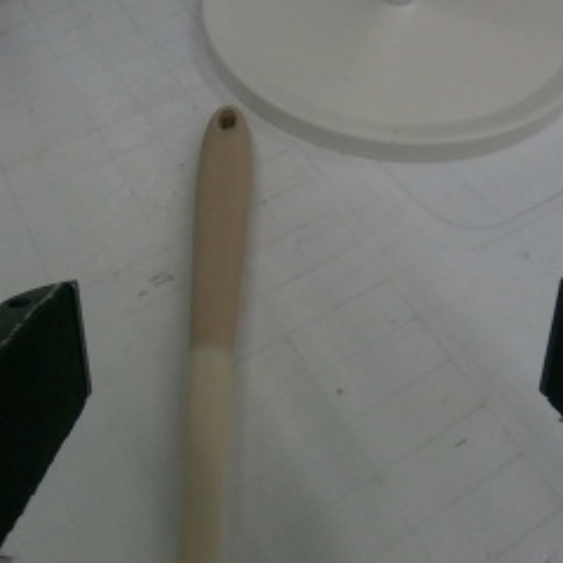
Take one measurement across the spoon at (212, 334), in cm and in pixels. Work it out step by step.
Actual size ≈ 1.6 cm
Edge pixels: (191, 333), (235, 336)
Size in the image = sqrt((235 - 191)^2 + (336 - 333)^2) = 44 px
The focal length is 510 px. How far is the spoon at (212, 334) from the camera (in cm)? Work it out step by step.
Distance from the camera = focal length * actual size / size in the image = 510 * 1.6 / 44 = 18.5 cm
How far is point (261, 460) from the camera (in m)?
0.170
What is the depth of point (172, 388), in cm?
18.3
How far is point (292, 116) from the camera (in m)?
0.230
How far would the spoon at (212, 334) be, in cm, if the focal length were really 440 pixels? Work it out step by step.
Distance from the camera = focal length * actual size / size in the image = 440 * 1.6 / 44 = 16.0 cm
